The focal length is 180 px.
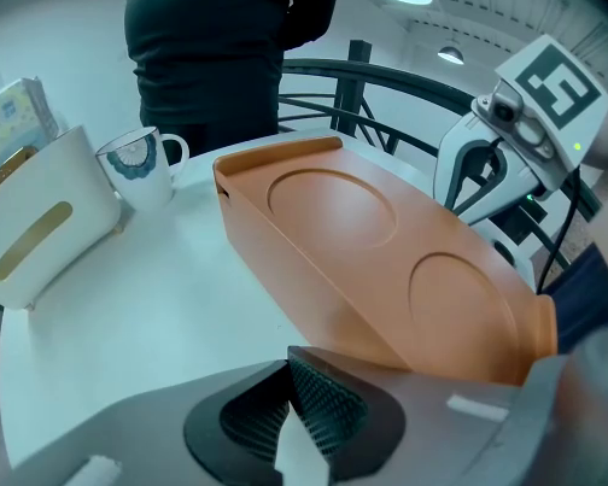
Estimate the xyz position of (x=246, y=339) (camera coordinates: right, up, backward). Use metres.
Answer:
(-0.041, -0.070, -0.116)

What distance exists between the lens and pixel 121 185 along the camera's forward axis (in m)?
0.142

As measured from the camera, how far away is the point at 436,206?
0.145 meters

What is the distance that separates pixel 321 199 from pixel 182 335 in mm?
145

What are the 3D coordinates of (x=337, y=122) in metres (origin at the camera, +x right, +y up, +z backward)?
(0.172, 0.592, -0.829)

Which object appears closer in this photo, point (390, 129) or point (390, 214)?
point (390, 214)

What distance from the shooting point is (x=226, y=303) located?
13.2cm

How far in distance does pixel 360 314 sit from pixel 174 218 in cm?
22.0

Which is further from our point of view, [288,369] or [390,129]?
[390,129]

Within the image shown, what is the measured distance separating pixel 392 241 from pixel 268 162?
0.110 metres

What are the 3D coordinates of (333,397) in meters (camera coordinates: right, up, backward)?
(0.014, -0.063, -0.060)

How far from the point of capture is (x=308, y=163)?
150mm

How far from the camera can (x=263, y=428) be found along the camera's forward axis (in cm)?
6.2

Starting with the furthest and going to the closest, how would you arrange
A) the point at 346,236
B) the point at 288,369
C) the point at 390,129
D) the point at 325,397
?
the point at 390,129 → the point at 346,236 → the point at 288,369 → the point at 325,397

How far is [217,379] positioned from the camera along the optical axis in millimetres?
64

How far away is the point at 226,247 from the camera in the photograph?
0.169m

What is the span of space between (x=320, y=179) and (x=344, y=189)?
0.067 ft

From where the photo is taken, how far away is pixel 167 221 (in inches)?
7.22

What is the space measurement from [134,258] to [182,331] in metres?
0.107

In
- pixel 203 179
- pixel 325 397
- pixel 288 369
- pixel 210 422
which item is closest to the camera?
pixel 210 422

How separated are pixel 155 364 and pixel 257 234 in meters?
0.126

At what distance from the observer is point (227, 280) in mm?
146

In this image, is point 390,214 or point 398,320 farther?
point 390,214
